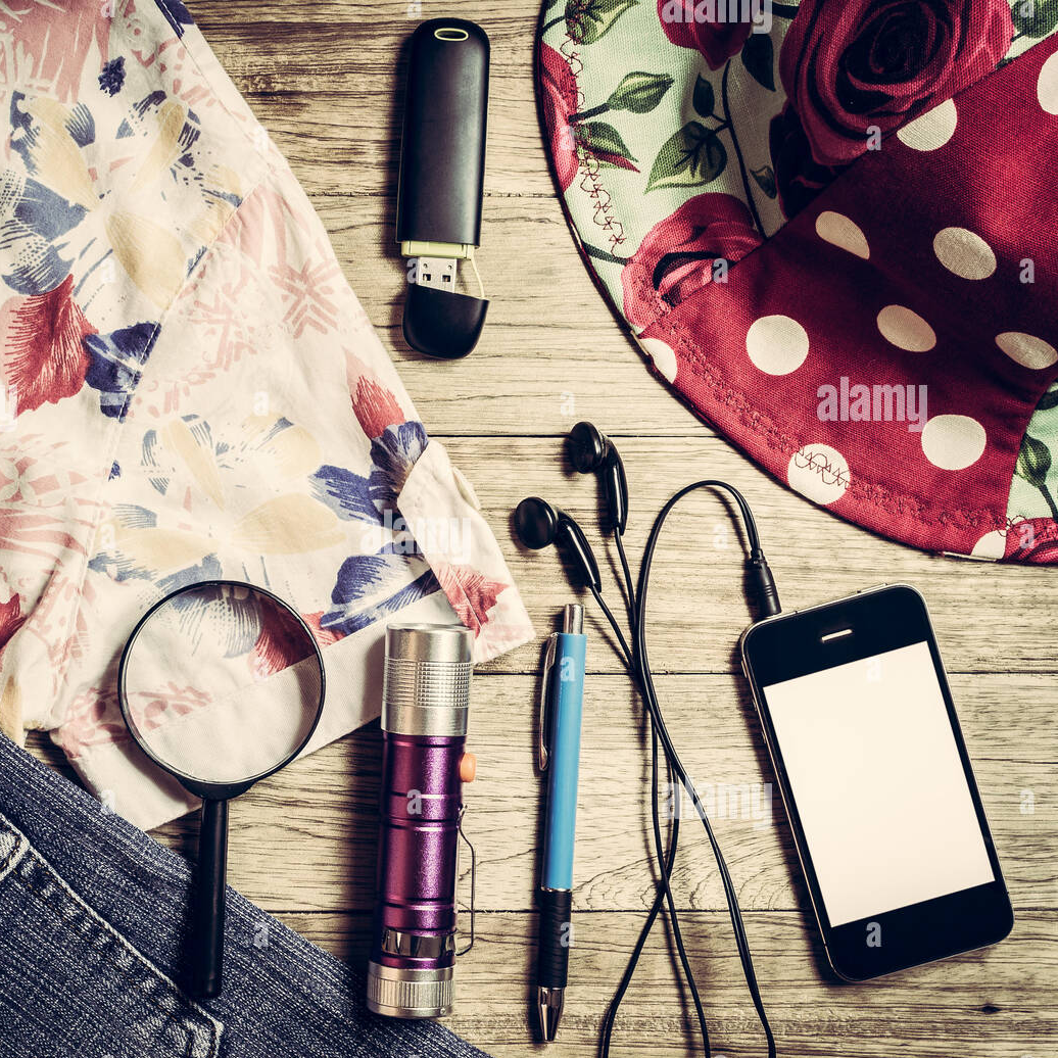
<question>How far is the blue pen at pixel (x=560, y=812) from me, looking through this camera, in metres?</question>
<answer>Around 0.345 meters.</answer>
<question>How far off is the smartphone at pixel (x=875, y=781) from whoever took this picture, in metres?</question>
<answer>Looks like 0.351 meters.</answer>
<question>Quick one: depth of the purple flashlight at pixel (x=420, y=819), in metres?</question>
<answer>It's roughly 0.327 meters from the lens.</answer>
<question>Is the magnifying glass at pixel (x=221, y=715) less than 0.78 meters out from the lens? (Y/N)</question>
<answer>Y</answer>
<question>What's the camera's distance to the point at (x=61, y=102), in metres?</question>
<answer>Roughly 0.334 meters.</answer>
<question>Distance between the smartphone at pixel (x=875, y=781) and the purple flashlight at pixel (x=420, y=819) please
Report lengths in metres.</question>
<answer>They're about 0.149 meters apart.</answer>
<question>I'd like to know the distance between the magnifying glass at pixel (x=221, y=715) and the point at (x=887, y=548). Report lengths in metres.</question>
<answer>The distance is about 0.224 meters.</answer>
